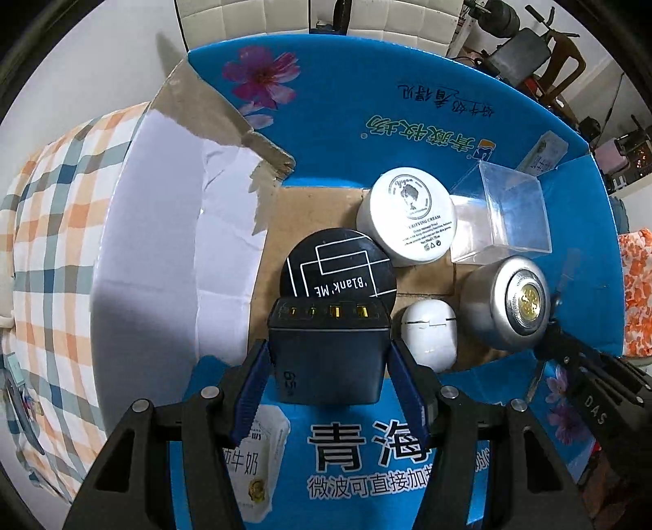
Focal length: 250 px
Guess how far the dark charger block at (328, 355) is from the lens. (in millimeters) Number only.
111

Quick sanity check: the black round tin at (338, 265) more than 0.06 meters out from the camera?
yep

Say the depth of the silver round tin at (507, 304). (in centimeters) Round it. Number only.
13

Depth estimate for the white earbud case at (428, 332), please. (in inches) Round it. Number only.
6

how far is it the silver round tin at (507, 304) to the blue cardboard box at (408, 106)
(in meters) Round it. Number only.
0.15

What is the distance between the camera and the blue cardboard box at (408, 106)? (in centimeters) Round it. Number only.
13

